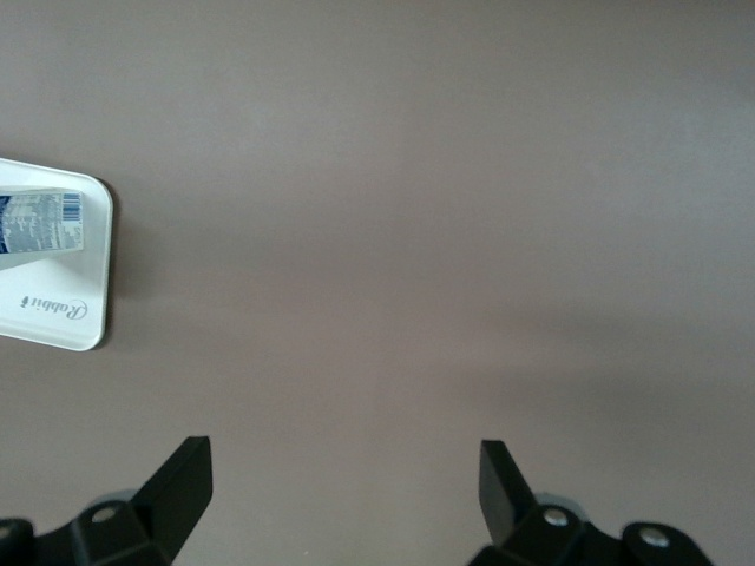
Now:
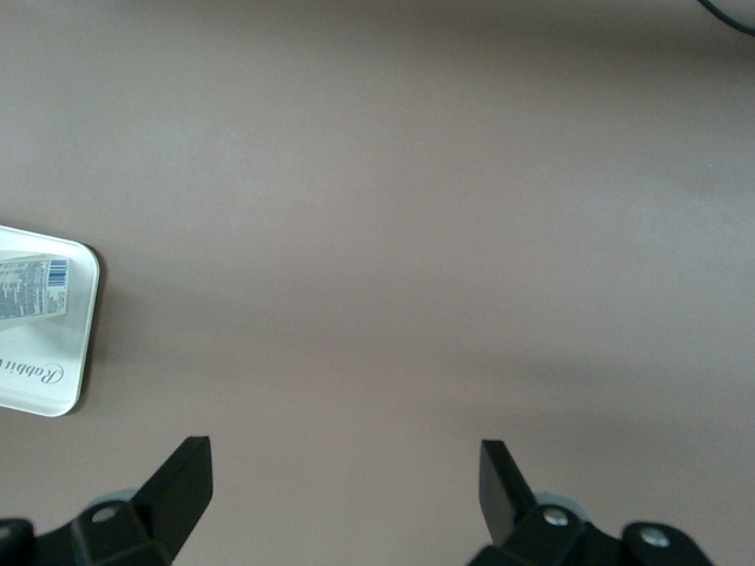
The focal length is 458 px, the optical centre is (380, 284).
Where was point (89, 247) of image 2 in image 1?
[99, 179]
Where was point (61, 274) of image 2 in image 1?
[75, 208]
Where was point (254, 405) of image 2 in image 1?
[275, 336]
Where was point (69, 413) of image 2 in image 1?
[95, 348]
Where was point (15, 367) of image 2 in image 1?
[41, 303]
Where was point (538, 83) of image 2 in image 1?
out of view
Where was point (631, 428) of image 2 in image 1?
[663, 354]
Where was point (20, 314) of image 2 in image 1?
[38, 248]
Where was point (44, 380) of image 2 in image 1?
[69, 316]
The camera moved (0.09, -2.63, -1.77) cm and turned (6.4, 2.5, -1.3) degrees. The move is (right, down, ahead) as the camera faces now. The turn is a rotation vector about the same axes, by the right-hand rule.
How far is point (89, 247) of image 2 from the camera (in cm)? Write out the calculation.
In image 1: (99, 179)
Lens distortion: small
Corrected for the turn = (99, 179) rotated by (-6.4, -2.5, 1.3) degrees = (79, 223)
Disparity in y = 223 − 247 = -24 px
Pixels from centre = 223 − 284 = -61 px
Depth = (focal length × move down − pixels from centre × move ahead) / disparity = (458 × (-2.63) − (-61) × (-1.77)) / (-24) = (-1204.54 − 107.97) / (-24) = -1312.51 / (-24) = 54.7 cm
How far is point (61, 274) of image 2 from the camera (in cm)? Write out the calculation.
In image 1: (75, 208)
Lens distortion: small
Corrected for the turn = (75, 208) rotated by (-6.4, -2.5, 1.3) degrees = (51, 251)
Disparity in y = 251 − 274 = -23 px
Pixels from centre = 251 − 284 = -33 px
Depth = (focal length × move down − pixels from centre × move ahead) / disparity = (458 × (-2.63) − (-33) × (-1.77)) / (-23) = (-1204.54 − 58.41) / (-23) = -1262.95 / (-23) = 54.9 cm
